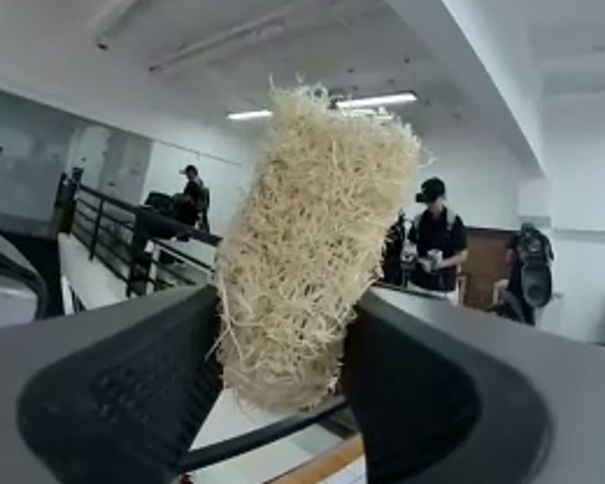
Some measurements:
Find which of pixel 564,201 and pixel 592,57 lies farther from the camera. Reply in plain English. -> Pixel 564,201, by depth.
How do pixel 143,36 and pixel 573,33 compare, which is closer to the camera? Reply in plain English. -> Pixel 573,33 is closest.
What's the z-distance of pixel 494,40 from the camera? Reply in plain English. -> About 1.73 m.
Pixel 87,5 vs pixel 287,440: is the first one farther from the camera? -> yes
